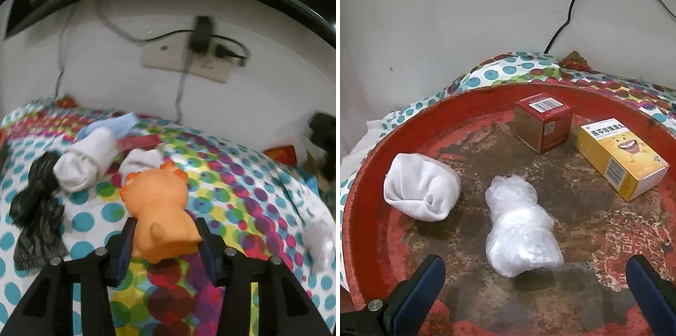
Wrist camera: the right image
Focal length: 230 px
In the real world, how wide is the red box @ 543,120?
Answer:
6.6 cm
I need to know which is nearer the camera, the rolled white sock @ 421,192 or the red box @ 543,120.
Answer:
the rolled white sock
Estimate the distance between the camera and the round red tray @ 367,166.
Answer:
16.0 cm
